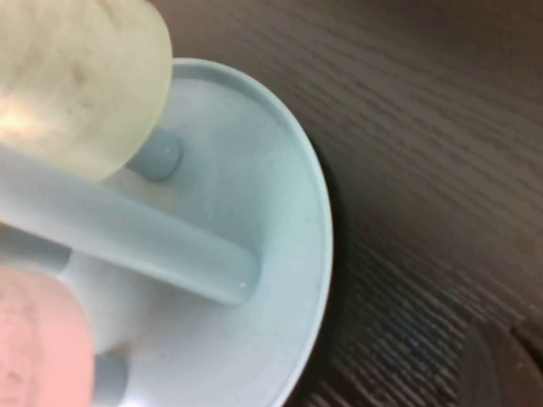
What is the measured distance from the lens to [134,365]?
23.3cm

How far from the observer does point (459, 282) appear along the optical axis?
0.644ft

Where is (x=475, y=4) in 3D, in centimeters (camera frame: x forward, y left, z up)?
(22.1, -7.9, 7.7)

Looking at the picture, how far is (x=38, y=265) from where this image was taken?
0.253 metres

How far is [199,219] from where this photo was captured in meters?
0.240

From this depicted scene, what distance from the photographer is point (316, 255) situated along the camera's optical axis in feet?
0.699

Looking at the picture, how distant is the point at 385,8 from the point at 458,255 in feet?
0.360

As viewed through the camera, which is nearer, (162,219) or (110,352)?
(162,219)

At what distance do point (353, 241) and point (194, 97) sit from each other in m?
0.102

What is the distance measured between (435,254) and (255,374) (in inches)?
3.11

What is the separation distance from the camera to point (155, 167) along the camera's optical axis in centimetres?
24.7

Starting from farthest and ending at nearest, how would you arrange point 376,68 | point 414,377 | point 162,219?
point 376,68 → point 162,219 → point 414,377

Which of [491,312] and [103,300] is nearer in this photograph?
[491,312]

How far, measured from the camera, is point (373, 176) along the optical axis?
22.1cm

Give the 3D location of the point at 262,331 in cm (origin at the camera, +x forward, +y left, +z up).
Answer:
(21.4, 0.3, -4.8)

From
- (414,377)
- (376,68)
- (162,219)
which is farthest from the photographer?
(376,68)

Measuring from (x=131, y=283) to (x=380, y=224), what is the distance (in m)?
0.111

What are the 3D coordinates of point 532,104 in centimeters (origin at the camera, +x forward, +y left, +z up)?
(20.4, -9.3, 3.5)

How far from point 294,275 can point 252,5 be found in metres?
0.137

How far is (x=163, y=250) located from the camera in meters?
0.182

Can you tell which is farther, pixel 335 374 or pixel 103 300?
pixel 103 300

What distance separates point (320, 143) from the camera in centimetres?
23.4

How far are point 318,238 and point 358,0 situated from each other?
0.358ft
